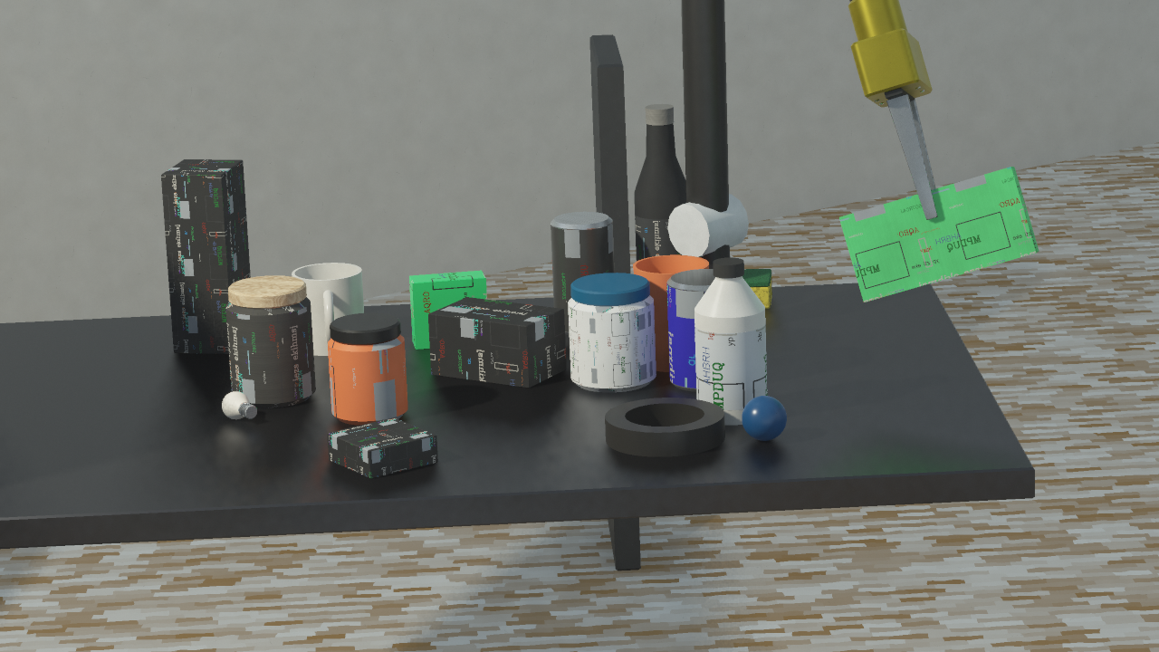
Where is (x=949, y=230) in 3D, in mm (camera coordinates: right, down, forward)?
(364, -94, 3338)

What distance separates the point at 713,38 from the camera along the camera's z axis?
3.498 m

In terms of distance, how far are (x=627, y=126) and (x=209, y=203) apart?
371.2 cm

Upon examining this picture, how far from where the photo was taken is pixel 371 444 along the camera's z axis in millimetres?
3172

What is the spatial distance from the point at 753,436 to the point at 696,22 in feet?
1.645

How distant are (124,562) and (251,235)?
1.464m

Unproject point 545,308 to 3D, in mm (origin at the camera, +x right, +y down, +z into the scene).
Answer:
(-35, -18, 3473)

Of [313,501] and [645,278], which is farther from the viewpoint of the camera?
[645,278]

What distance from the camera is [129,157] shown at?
658.6 centimetres

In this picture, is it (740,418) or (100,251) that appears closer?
(740,418)

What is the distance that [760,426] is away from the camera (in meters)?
3.206

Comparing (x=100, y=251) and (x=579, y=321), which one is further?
(x=100, y=251)

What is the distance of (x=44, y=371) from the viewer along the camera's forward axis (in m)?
3.554

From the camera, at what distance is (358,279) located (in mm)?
3573

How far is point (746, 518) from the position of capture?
5.513m

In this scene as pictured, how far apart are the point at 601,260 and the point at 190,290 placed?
17.11 inches

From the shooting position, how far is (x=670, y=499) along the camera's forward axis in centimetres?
311.1
